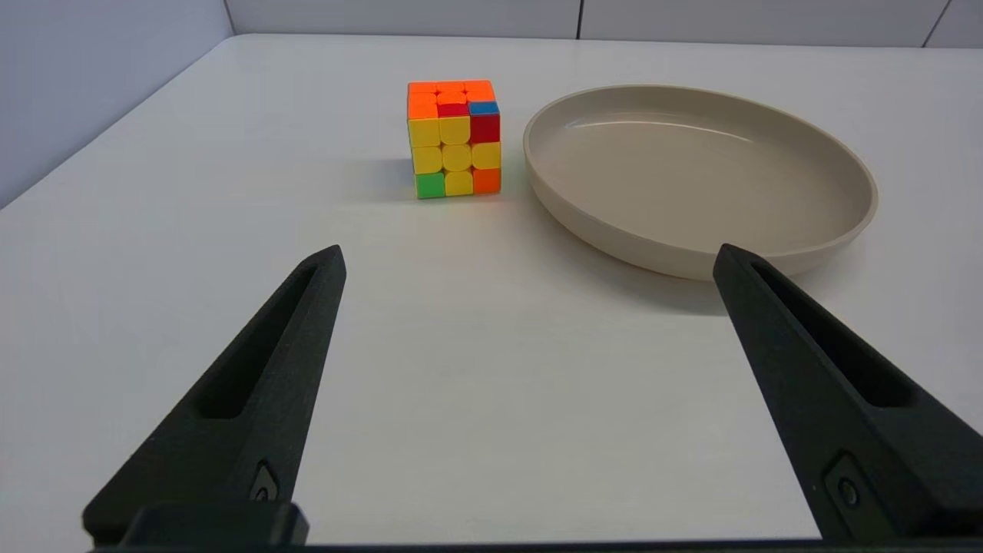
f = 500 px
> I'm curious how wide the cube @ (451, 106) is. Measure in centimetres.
5 centimetres
